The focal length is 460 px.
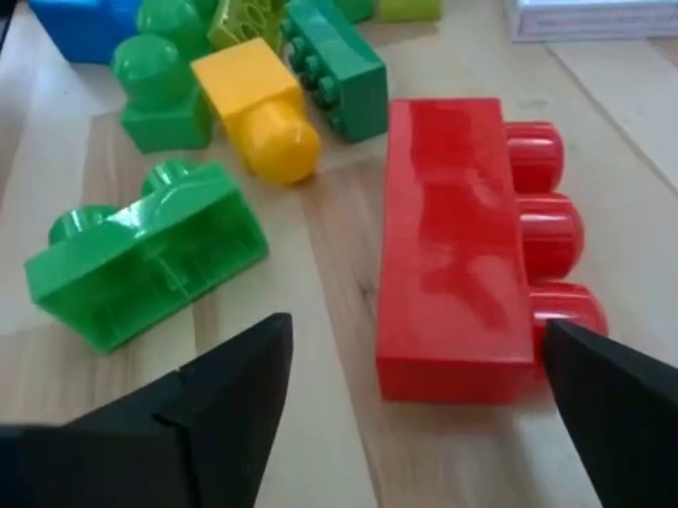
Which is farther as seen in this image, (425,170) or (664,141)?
(664,141)

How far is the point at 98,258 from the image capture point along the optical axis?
0.137 m

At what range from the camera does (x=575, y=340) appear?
0.088 meters

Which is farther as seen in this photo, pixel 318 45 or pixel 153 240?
pixel 318 45

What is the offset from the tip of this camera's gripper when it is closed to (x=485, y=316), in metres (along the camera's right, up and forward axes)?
(0.016, 0.004, 0.000)

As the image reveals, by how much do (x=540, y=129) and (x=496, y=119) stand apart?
16mm

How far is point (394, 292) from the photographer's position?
115 mm

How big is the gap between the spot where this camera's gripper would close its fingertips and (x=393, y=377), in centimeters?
1.5

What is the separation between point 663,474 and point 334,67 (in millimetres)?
158

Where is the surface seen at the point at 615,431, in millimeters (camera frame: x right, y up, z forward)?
(48, -31, 75)

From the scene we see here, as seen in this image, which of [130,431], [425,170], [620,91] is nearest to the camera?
[130,431]

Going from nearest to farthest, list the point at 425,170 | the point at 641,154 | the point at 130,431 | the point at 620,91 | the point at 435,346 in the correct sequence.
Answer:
the point at 130,431
the point at 435,346
the point at 425,170
the point at 641,154
the point at 620,91

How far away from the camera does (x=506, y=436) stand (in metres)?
0.121

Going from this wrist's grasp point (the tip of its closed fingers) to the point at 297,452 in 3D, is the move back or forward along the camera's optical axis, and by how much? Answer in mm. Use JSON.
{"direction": "forward", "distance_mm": 20}

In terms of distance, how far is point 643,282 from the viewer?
0.140 m

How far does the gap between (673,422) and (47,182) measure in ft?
0.754

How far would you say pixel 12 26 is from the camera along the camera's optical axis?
28.7cm

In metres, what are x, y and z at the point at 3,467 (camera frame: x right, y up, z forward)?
(-0.026, -0.017, 0.037)

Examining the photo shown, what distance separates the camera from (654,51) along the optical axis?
0.658ft

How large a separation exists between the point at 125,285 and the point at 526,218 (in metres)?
0.126

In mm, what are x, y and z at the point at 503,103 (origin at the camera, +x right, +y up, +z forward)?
(72, 66, 194)

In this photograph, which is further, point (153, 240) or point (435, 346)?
point (153, 240)

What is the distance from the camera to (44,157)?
0.703 ft

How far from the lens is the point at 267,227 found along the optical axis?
0.570 feet

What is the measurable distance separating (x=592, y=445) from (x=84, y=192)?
7.93 inches

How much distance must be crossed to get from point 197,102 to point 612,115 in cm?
17.2

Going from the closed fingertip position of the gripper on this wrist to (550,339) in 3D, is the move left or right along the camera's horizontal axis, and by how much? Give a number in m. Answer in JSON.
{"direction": "right", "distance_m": 0.028}
